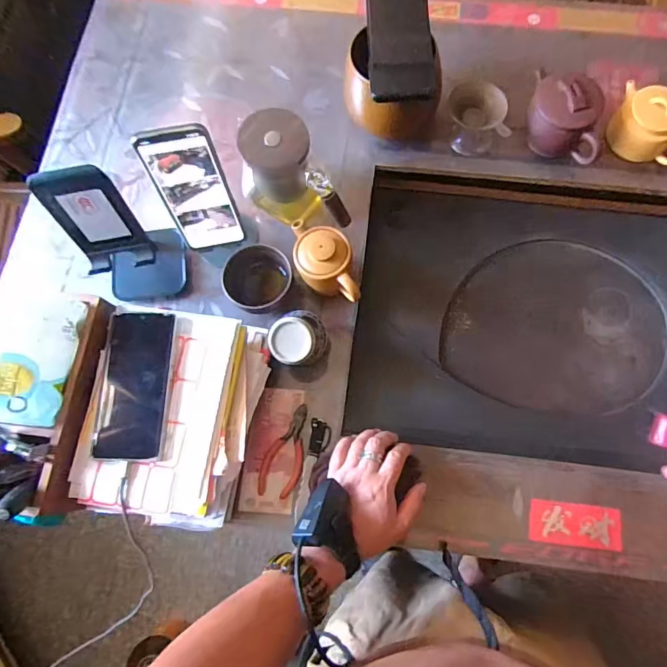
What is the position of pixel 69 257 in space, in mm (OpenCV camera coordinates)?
(-377, -108, 678)

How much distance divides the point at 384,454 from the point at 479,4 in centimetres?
72.3

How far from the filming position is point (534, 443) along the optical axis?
22.98 inches

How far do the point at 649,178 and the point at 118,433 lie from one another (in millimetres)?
796

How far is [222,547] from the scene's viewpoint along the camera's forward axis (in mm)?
1217

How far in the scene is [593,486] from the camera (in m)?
0.53

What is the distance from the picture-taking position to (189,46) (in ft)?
2.55

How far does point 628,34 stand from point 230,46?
639 mm

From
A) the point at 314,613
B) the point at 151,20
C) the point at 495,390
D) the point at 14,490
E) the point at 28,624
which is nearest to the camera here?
the point at 314,613

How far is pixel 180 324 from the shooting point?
1.724 ft

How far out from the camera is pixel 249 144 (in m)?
0.54

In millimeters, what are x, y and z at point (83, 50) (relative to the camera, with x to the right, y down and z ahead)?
(-398, -454, 769)

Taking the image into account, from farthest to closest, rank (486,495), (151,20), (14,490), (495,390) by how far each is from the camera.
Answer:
(151,20) → (495,390) → (486,495) → (14,490)

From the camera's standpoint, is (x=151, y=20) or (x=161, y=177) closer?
(x=161, y=177)

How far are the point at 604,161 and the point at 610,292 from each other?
0.20 m

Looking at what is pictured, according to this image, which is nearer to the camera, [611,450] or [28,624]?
[611,450]

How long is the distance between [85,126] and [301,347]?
516mm

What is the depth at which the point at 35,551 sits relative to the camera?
1307 mm

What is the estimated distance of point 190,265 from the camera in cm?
64.4

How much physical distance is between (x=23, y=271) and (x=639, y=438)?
0.84m

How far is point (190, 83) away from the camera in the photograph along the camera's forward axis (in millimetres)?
742

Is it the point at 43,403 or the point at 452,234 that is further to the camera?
the point at 452,234

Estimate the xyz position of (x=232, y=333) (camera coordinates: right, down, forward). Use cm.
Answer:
(-11.5, 0.1, 52.4)
